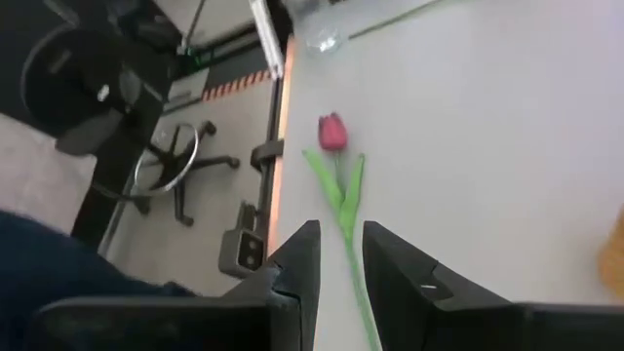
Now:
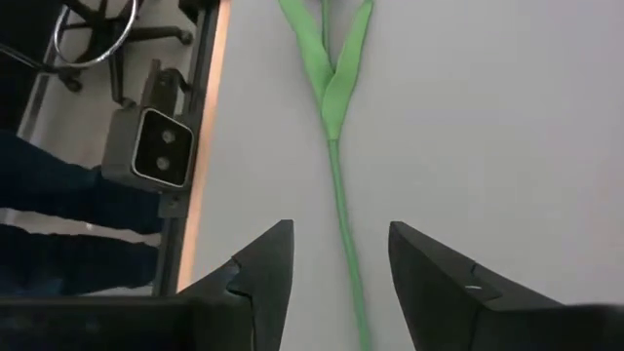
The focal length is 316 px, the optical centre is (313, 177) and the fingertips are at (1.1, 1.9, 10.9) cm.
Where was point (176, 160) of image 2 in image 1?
[257, 258]
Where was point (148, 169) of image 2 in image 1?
[243, 263]
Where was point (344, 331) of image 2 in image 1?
out of view
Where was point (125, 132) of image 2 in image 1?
[232, 243]
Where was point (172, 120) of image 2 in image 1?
[254, 235]
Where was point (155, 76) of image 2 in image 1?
[243, 210]
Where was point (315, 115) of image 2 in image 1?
[336, 224]
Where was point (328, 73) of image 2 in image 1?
[341, 199]
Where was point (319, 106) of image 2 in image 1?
[338, 219]
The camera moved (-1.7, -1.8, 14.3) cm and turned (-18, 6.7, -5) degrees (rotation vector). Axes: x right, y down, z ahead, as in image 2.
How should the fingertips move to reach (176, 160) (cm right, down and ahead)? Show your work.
Match in image 1: (257, 258)
Lens distortion: small
Without the rotation = (257, 258) rotated by (18, -6.7, 5) degrees = (217, 151)
Disparity in x = 217 - 176 = 41 px
Pixels from centre = 217 - 313 = -96 px
Depth = (focal length · move right - pixels from centre · move ahead) / disparity = (316 · (-1.7) - (-96) · 14.3) / 41 = (-537.2 - (-1372.8)) / 41 = 835.6 / 41 = 20.4 cm
Right of the camera = (x - centre x) · depth / focal length = (176 - 313) · 20.4 / 316 = -8.8 cm
Down from the camera = (y - centre y) · depth / focal length = (160 - 177) · 20.4 / 316 = -1.1 cm
Offset = (right, down, depth) - fingertips = (-8.8, -1.1, 20.4) - (1.1, 1.9, 10.9) = (-9.9, -3.0, 9.5) cm
If I closed now, would that point be between the fingertips? no
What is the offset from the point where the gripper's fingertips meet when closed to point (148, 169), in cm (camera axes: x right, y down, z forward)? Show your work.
Match in image 1: (243, 263)
Lens distortion: small
Without the rotation = (243, 263) rotated by (18, -6.7, 5) degrees = (203, 155)
Disparity in x = 203 - 148 = 55 px
Pixels from centre = 203 - 313 = -110 px
Depth = (focal length · move right - pixels from centre · move ahead) / disparity = (316 · (-1.7) - (-110) · 14.3) / 55 = (-537.2 - (-1573)) / 55 = 1035.8 / 55 = 18.8 cm
Right of the camera = (x - centre x) · depth / focal length = (148 - 313) · 18.8 / 316 = -9.8 cm
Down from the camera = (y - centre y) · depth / focal length = (169 - 177) · 18.8 / 316 = -0.5 cm
Offset = (right, down, depth) - fingertips = (-9.8, -0.5, 18.8) - (1.1, 1.9, 10.9) = (-10.9, -2.4, 7.9) cm
If I closed now, would that point be between the fingertips? no
